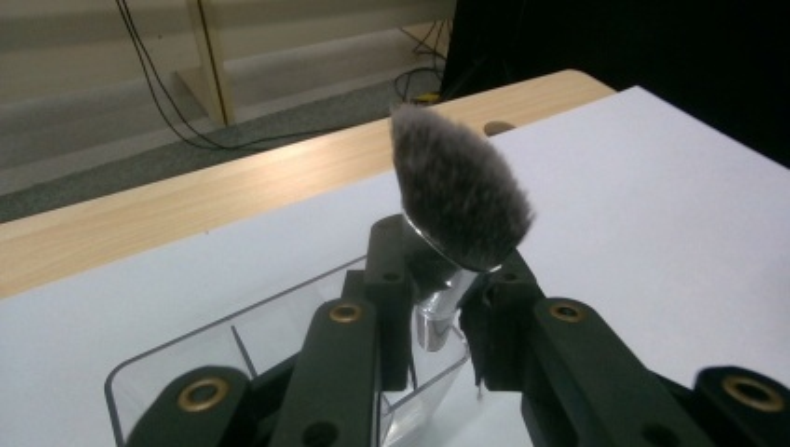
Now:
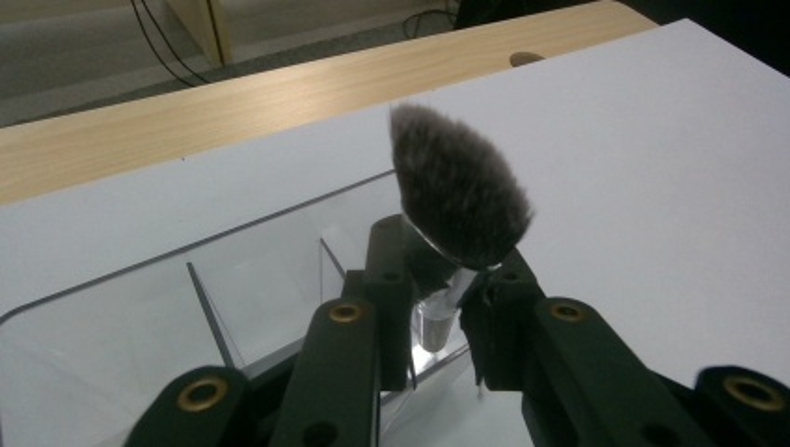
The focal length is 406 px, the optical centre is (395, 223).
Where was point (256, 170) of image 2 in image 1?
[269, 239]
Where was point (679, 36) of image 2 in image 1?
[633, 101]
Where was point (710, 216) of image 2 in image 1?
[660, 264]
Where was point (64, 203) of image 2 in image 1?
[111, 275]
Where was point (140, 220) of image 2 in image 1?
[174, 287]
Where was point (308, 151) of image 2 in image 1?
[312, 221]
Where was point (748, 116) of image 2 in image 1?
[692, 172]
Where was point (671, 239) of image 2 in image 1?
[625, 285]
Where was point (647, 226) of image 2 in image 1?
[604, 274]
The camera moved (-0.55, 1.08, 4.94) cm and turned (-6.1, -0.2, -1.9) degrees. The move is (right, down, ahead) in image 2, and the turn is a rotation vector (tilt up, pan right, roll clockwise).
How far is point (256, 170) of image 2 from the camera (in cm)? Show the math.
In image 1: (269, 239)
Lens distortion: small
Without the rotation = (269, 239) rotated by (6.1, 0.2, 1.9) degrees = (271, 192)
Shift in y = 192 − 170 = 22 px
Pixels from centre = 192 − 223 = -31 px
Depth = (focal length × move down − pixels from centre × move ahead) / shift = (406 × 1.08 − (-31) × 4.94) / 22 = (438.48 − (-153.14)) / 22 = 591.62 / 22 = 26.9 cm
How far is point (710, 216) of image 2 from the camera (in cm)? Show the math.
In image 1: (660, 264)
Lens distortion: small
Without the rotation = (660, 264) rotated by (6.1, 0.2, 1.9) degrees = (660, 229)
Shift in x = 660 − 710 = -50 px
Pixels from centre = 660 − 395 = 265 px
Depth = (focal length × move right − pixels from centre × move ahead) / shift = (406 × (-0.55) − 265 × 4.94) / (-50) = (-223.3 − 1309.1) / (-50) = -1532.4 / (-50) = 30.6 cm
